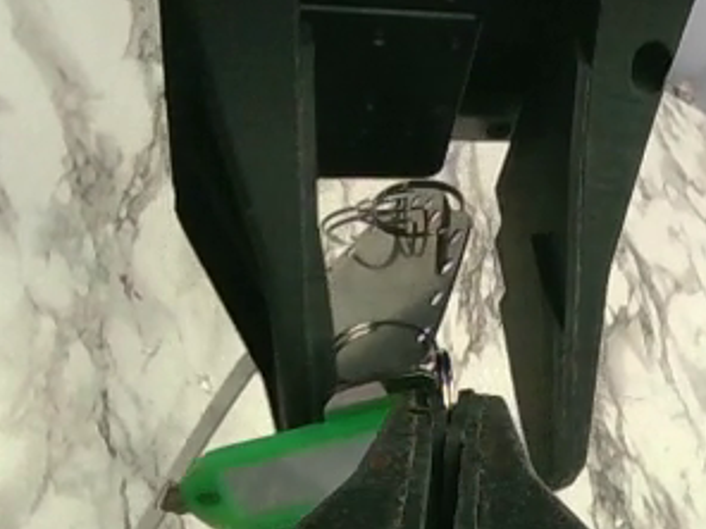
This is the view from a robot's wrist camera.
- What distance is the spot at pixel (134,272) from the camera at? In inches, please.
= 18.3
- Can you see whether the spot at pixel (53,17) or the spot at pixel (585,389) is farther from the camera?
= spot at pixel (53,17)
- Which one is more distant from the lens: the spot at pixel (466,89) or the spot at pixel (633,282)?
= spot at pixel (633,282)
- Find the distance between the spot at pixel (700,220) and the camera. In inches, please.
= 33.2
- How far does the spot at pixel (633,282) sit from the spot at pixel (134,272)? In inches, please.
= 16.3
- From where this photo was taken, how far away is the spot at pixel (251,41)? In inches, please.
= 5.9
